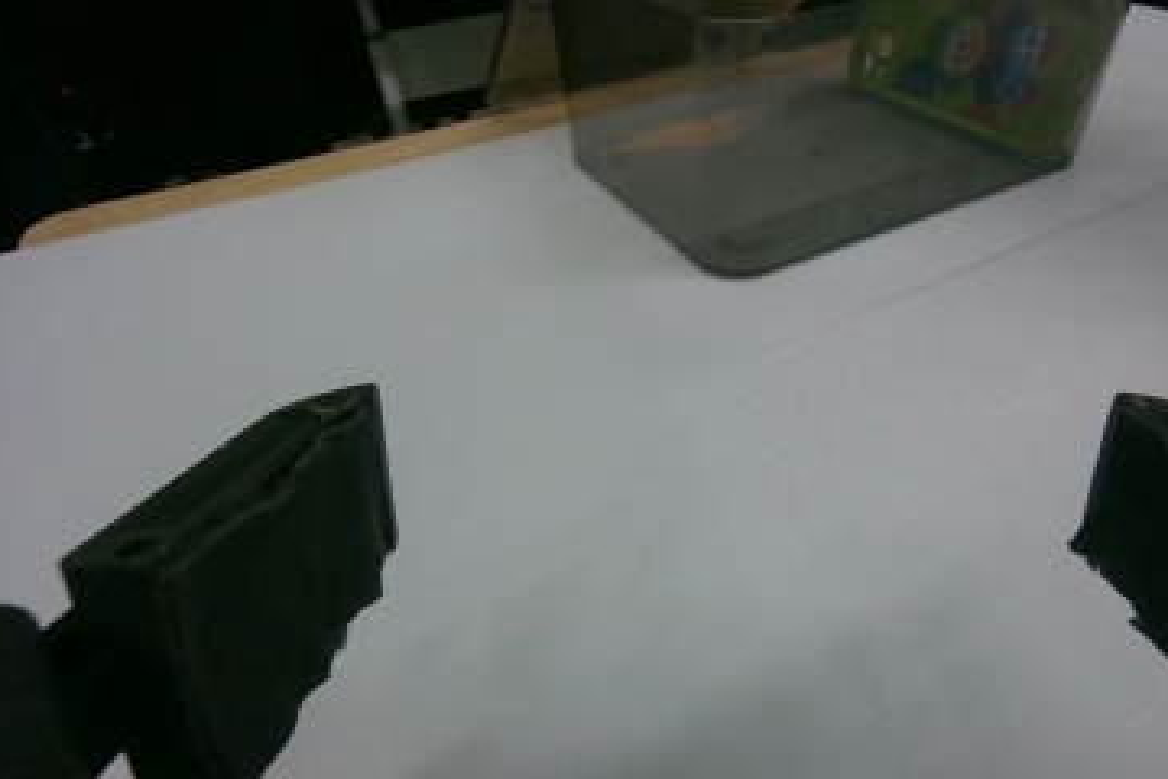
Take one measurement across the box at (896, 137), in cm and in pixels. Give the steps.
True size ≈ 25.3 cm
Opposite edges: (572, 137), (1078, 137)
Apparent size = 1078 - 572 = 506 px
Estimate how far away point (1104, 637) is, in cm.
16.9
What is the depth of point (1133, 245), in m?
0.302
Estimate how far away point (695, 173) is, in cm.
27.2
